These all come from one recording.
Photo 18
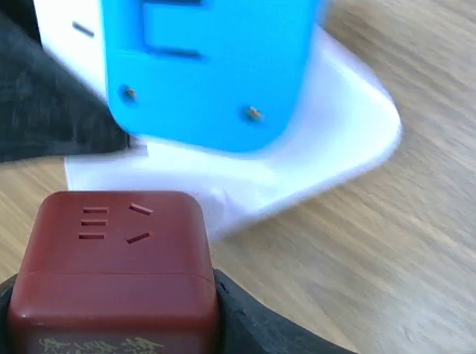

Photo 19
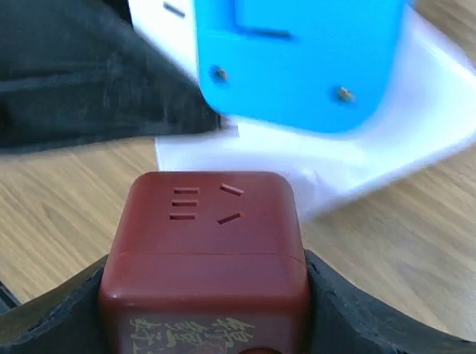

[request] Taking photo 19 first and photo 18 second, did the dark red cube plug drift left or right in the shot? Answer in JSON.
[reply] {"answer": "left"}
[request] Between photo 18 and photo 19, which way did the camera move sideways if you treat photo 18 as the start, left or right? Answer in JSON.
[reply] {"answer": "left"}
